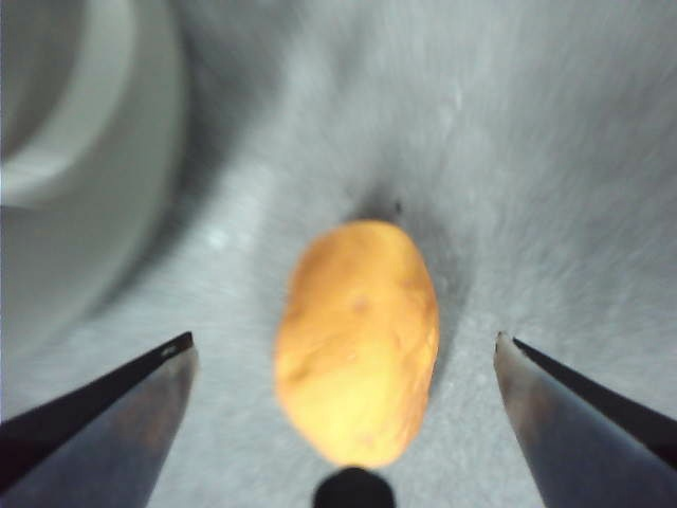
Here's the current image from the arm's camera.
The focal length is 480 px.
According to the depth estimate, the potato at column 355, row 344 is 16.8 centimetres from the camera.
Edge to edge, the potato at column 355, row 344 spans 6.0 centimetres.
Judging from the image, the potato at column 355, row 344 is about 9.2 centimetres long.
